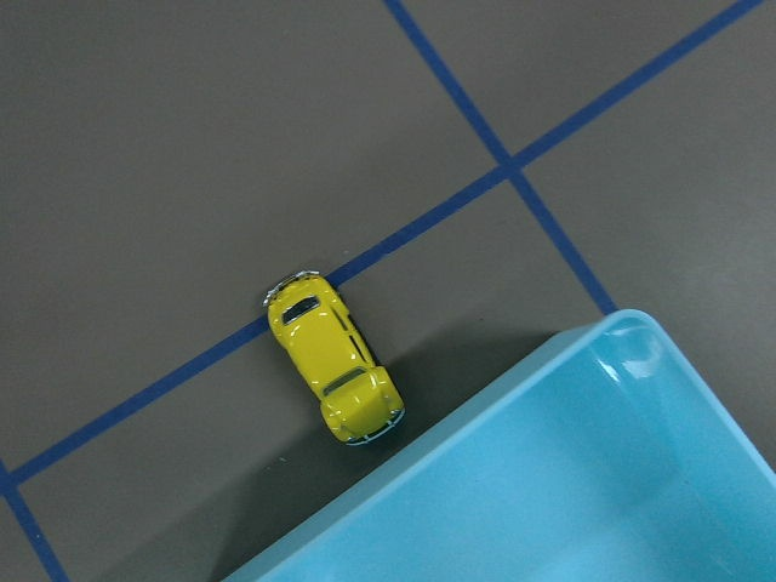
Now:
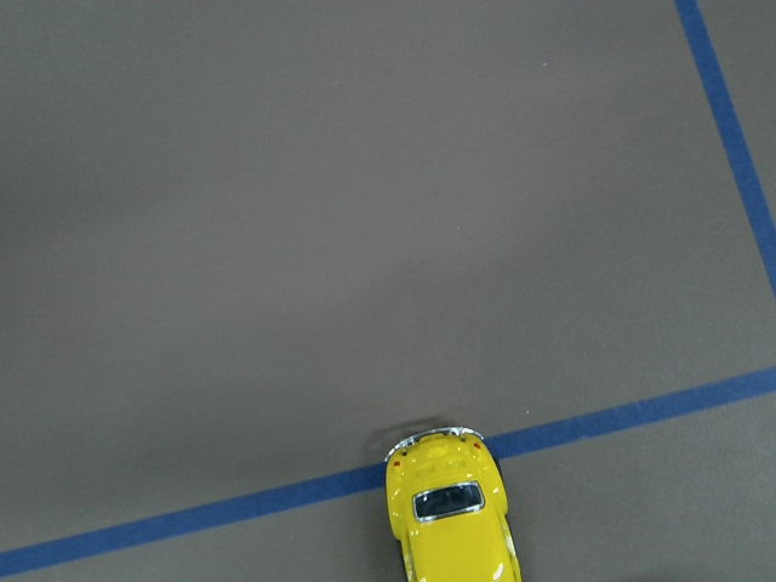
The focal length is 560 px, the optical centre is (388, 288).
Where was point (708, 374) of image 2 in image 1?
[448, 191]
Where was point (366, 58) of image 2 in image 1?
[177, 64]
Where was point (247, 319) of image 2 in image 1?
[157, 254]
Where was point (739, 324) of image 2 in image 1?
[458, 154]
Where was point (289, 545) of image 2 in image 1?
[227, 379]
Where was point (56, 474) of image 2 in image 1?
[70, 389]
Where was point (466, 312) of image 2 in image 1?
[290, 203]
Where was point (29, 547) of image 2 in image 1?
[69, 437]
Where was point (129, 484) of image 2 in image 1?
[118, 378]
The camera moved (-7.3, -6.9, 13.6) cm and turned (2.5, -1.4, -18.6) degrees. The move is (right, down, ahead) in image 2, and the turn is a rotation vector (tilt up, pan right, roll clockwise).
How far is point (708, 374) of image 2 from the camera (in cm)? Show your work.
In image 1: (448, 191)
Lens distortion: small
Corrected for the turn = (448, 191) rotated by (-2.5, 1.4, 18.6) degrees = (485, 242)
Shift in x = 485 - 708 = -223 px
Pixels from centre = 485 - 388 = 97 px
Depth = (focal length * move right - pixels from centre * move ahead) / shift = (560 * (-7.3) - 97 * 13.6) / (-223) = (-4088 - 1319.2) / (-223) = -5407.2 / (-223) = 24.2 cm
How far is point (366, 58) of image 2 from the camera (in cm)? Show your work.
In image 1: (177, 64)
Lens distortion: small
Corrected for the turn = (177, 64) rotated by (-2.5, 1.4, 18.6) degrees = (272, 41)
Shift in x = 272 - 366 = -94 px
Pixels from centre = 272 - 388 = -116 px
Depth = (focal length * move right - pixels from centre * move ahead) / shift = (560 * (-7.3) - (-116) * 13.6) / (-94) = (-4088 - (-1577.6)) / (-94) = -2510.4 / (-94) = 26.7 cm
